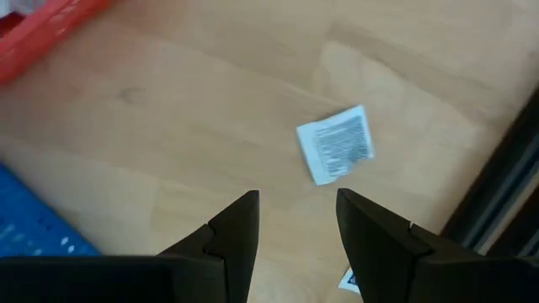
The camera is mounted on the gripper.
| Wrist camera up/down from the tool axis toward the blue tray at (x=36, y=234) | Down. |
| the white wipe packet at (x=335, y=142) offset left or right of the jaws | 0.04 m right. |
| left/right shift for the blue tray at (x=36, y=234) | 0.16 m left. |
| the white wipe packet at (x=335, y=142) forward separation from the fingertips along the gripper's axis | 0.09 m. |
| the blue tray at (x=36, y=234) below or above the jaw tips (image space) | Below. |
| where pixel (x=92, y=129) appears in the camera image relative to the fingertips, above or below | Above. |
